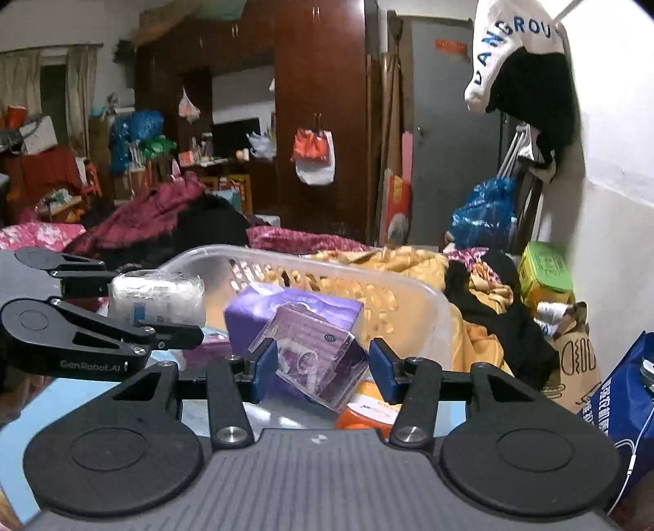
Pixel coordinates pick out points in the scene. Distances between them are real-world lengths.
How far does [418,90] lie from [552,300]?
200.9cm

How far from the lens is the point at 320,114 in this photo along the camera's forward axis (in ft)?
7.05

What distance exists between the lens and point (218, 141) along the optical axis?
2797 mm

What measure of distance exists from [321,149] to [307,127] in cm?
23.8

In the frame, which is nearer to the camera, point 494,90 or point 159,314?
point 159,314

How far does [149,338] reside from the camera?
0.15 meters

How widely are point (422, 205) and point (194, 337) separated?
100.10 inches

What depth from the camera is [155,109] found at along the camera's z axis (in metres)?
2.62

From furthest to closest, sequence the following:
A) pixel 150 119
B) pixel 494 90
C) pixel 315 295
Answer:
pixel 150 119
pixel 494 90
pixel 315 295

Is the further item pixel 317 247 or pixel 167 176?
pixel 167 176

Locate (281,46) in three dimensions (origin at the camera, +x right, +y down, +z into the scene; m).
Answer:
(-0.350, -1.851, 1.966)

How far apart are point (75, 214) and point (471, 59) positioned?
12.083 feet

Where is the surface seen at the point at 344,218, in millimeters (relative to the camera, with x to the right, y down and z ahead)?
(169, -443, 2449)

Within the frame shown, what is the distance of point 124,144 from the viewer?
2473mm

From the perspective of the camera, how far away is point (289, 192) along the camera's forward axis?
8.292 feet

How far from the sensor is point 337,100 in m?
2.05

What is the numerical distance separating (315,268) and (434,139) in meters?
2.37

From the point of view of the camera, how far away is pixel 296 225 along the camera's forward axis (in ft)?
8.62

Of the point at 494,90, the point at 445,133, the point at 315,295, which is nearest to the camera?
the point at 315,295

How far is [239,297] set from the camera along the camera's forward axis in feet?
0.92

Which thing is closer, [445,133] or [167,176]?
[445,133]

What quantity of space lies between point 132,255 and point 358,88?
1.90m

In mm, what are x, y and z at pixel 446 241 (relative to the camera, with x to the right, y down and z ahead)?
(653, -169, 1527)
